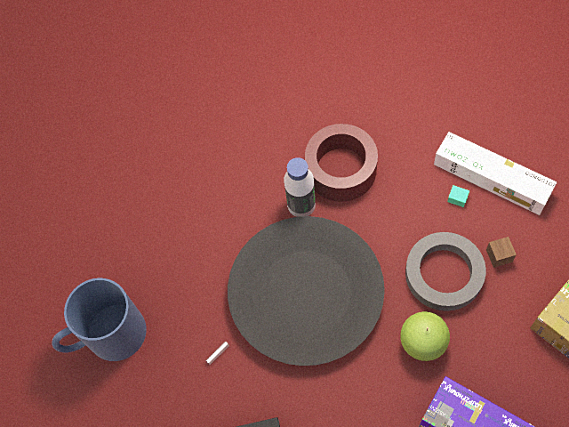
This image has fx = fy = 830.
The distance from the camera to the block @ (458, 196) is 1.3 m.
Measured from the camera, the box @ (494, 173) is 1.3 m away.
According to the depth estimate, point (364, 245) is 1.2 m from the camera.
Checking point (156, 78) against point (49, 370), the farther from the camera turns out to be point (156, 78).
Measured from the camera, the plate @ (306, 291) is 1.2 m away.
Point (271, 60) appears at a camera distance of 1.4 m.
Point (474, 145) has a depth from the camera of 1.3 m.
